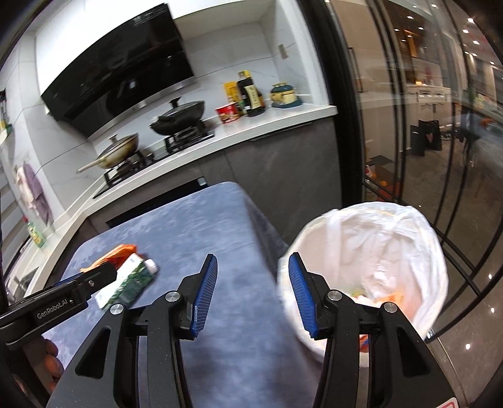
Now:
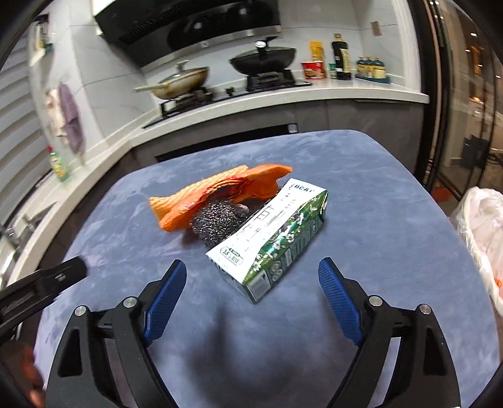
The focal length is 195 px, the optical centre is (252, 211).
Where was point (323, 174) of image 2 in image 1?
[172, 239]
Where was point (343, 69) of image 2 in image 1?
[251, 106]
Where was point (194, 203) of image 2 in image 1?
hidden
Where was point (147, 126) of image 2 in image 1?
[95, 196]
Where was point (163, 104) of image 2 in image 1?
[106, 174]
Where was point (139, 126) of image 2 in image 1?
[90, 195]
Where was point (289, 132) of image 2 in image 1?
[199, 185]
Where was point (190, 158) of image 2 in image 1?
[115, 231]
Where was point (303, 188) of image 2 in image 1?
[132, 260]
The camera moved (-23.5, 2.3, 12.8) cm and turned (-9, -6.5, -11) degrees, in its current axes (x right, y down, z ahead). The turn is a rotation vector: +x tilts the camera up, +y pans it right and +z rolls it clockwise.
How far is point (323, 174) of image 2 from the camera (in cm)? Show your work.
In image 1: (172, 239)
Lens distortion: too large to triangulate
Depth ≈ 28.3 cm
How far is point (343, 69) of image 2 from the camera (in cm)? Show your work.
In image 1: (251, 106)
Lens distortion: too large to triangulate
Depth ≈ 69.4 cm
